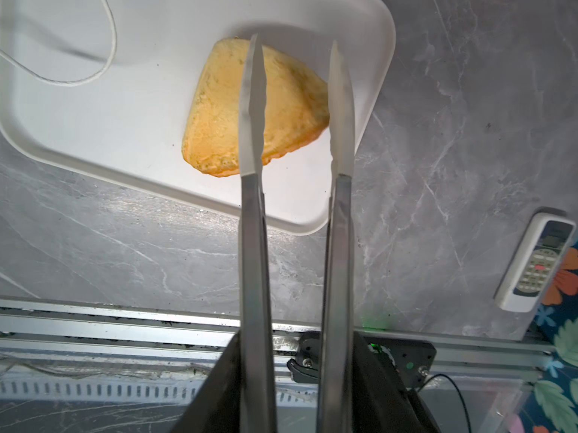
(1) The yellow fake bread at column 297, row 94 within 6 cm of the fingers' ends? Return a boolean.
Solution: False
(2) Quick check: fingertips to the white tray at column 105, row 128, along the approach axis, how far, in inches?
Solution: Approx. 6.8 in
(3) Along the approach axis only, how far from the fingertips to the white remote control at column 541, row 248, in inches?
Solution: Approx. 7.8 in
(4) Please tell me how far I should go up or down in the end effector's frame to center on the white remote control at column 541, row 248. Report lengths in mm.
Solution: Down: 109 mm
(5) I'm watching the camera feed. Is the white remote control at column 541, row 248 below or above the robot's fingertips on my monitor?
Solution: Above
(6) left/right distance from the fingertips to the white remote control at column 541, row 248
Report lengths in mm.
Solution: Right: 319 mm
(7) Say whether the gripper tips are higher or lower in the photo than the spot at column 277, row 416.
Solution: Higher
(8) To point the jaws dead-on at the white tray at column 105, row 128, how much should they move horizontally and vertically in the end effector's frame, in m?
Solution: Left: 0.170 m, up: 0.040 m
